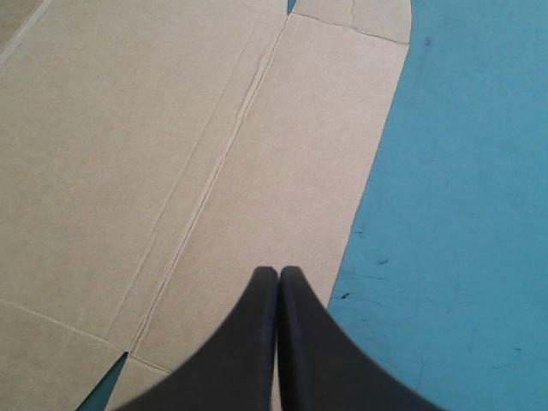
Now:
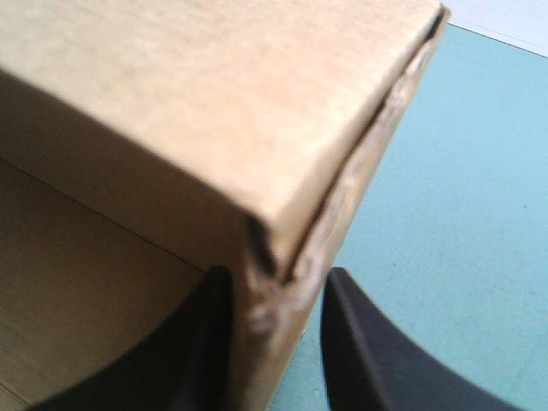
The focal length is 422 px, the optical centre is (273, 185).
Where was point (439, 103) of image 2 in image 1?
out of view
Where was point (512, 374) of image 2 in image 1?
[400, 24]
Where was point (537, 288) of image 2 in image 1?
out of view
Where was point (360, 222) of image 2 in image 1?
out of view
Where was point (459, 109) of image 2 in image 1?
out of view
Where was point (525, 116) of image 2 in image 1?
out of view
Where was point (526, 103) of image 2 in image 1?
out of view
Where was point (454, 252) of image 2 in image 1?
out of view
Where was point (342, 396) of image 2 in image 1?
on the gripper
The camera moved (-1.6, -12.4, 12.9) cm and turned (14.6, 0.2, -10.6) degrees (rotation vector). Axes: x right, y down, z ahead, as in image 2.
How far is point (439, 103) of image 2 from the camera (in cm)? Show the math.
Same point in image 1: out of view, so can't triangulate
Depth ≈ 37.1 cm
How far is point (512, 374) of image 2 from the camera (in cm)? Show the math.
Same point in image 1: (400, 24)
Lens distortion: small
Corrected for the turn = (400, 24) rotated by (-14.6, -0.2, 10.6) degrees = (408, 162)
Shift in y = 162 - 374 = -212 px
Pixels from centre = 162 - 185 = -23 px
Depth = (focal length * move down - pixels from centre * move ahead) / shift = (422 * (-12.4) - (-23) * 12.9) / (-212) = (-5232.8 - (-296.7)) / (-212) = -4936.1 / (-212) = 23.3 cm
